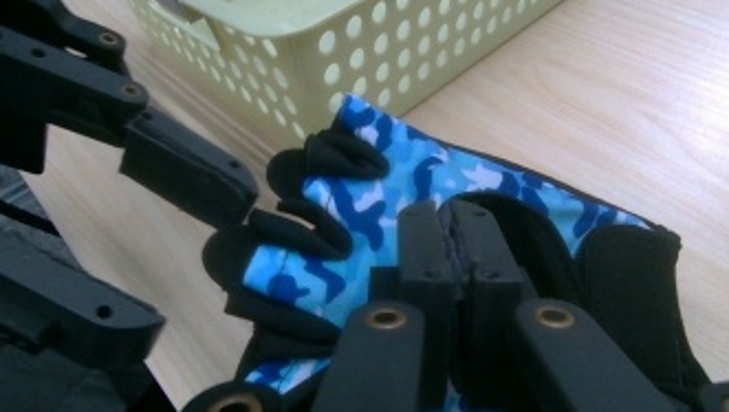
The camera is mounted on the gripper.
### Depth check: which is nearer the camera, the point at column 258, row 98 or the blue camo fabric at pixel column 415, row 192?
The blue camo fabric at pixel column 415, row 192

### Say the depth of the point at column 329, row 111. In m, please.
0.221 m

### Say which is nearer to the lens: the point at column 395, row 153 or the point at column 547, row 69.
The point at column 395, row 153

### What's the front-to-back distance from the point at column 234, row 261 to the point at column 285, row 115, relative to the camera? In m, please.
0.125 m

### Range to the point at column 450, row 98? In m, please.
0.273 m

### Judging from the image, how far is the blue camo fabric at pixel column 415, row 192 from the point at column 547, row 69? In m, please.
0.214 m

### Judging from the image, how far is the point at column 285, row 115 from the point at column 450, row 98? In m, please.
0.097 m

